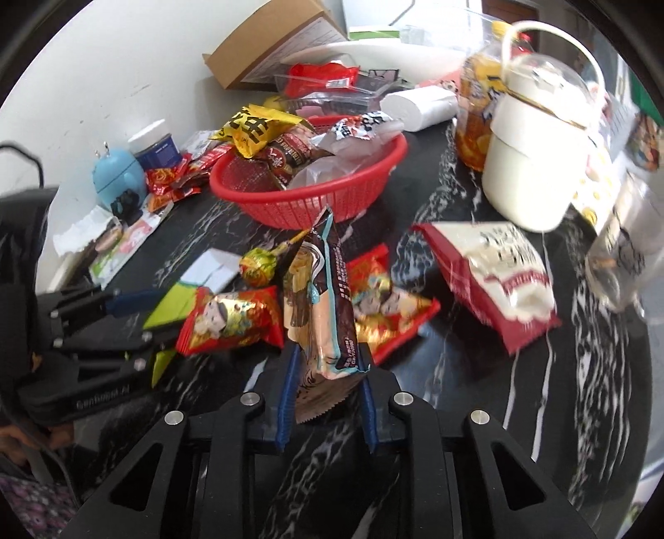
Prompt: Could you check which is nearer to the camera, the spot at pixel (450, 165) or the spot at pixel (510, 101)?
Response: the spot at pixel (510, 101)

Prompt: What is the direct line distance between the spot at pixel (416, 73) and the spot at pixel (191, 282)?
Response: roughly 56.8 cm

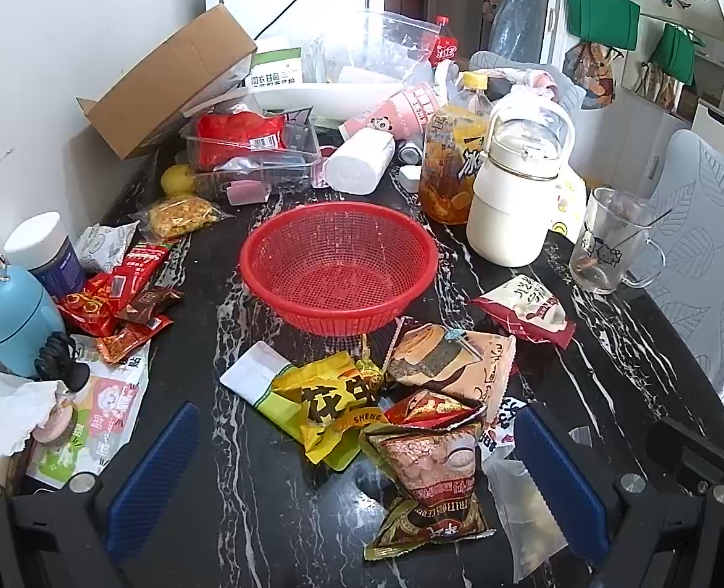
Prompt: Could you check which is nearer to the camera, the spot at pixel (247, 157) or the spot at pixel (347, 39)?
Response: the spot at pixel (247, 157)

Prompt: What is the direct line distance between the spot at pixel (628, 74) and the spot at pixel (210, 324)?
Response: roughly 260.3 cm

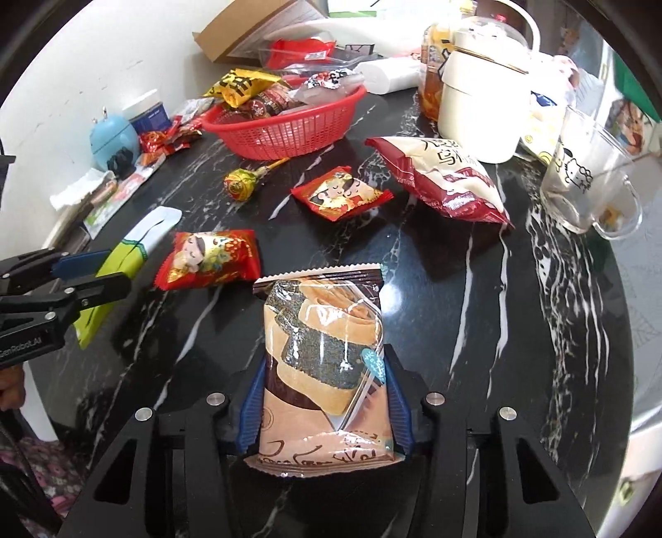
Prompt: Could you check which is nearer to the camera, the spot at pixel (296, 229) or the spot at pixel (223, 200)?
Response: the spot at pixel (296, 229)

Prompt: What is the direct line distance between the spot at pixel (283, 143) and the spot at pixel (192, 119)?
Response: roughly 31.8 cm

